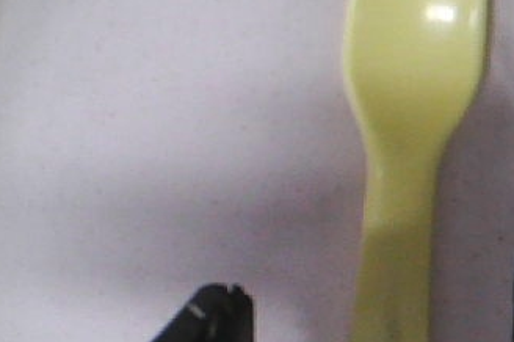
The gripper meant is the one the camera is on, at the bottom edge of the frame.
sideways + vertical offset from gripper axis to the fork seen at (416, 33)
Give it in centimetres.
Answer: Right: 0.6 cm; up: 3.8 cm.
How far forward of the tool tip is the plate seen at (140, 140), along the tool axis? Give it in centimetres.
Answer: Around 3.9 cm.
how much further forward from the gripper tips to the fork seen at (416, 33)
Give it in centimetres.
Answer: Around 3.5 cm.
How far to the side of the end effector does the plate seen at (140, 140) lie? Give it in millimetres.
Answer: Left: 46 mm.
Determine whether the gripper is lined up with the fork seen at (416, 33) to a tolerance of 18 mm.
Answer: No.
